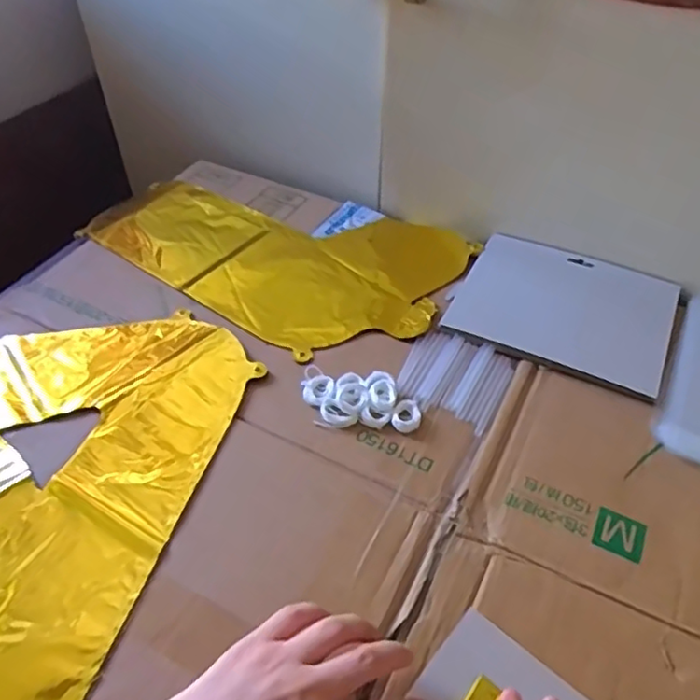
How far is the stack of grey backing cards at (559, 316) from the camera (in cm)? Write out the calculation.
Endpoints: (467, 273), (669, 344)
Physical span ≈ 20.1 cm
Span in the image = √((669 − 467)² + (344 − 273)²) = 214 px
Focal length ≈ 630 px
Depth = focal length × physical span ÷ span in the image = 630 × 20.1 ÷ 214 = 59.2 cm
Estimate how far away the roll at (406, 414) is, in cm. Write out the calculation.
Endpoints: (406, 399), (406, 434)
Physical span ≈ 2.8 cm
Span in the image = 434 − 399 = 35 px
Depth = focal length × physical span ÷ span in the image = 630 × 2.8 ÷ 35 = 50.4 cm
